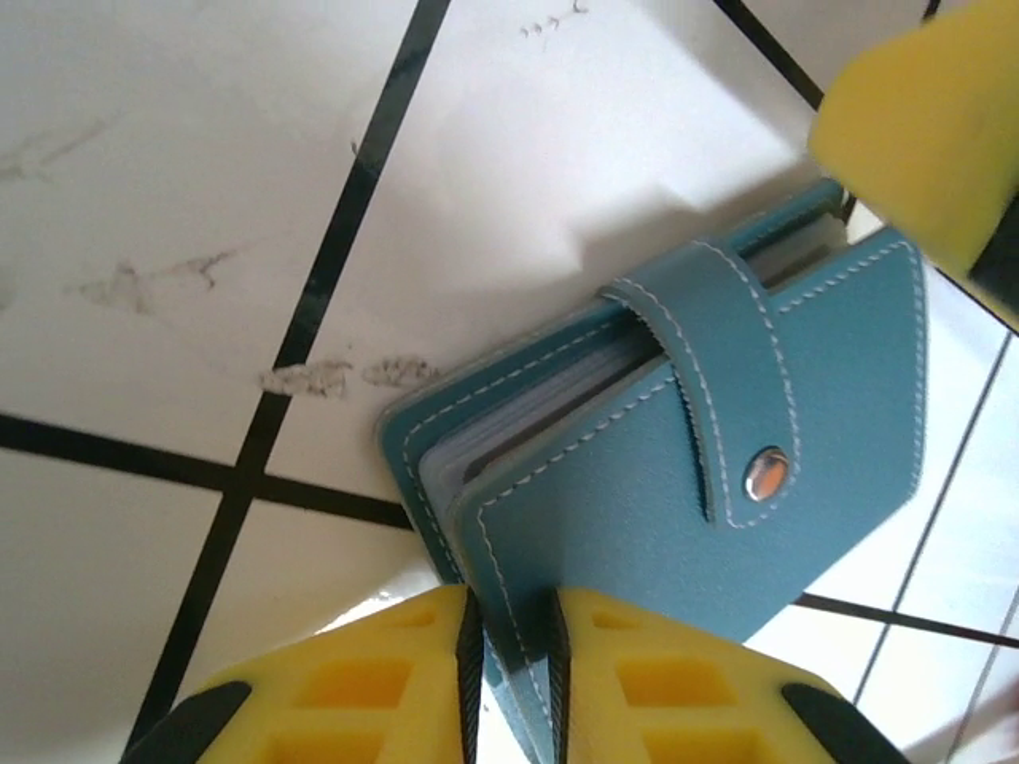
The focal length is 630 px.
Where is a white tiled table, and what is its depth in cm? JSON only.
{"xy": [145, 191], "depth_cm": 7.1}
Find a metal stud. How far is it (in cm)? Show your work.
Pixel: (768, 475)
Edge pixels: (746, 495), (786, 455)
Apparent size = sqrt((786 - 746)^2 + (495 - 455)^2) = 57 px
True size ≈ 1.0 cm
Depth = focal length * true size / apparent size = 630 * 1.0 / 57 = 11.1 cm
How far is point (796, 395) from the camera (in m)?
0.107
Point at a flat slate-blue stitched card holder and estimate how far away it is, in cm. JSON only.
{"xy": [613, 534], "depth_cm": 9.7}
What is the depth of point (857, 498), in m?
0.128
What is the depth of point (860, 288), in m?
0.109
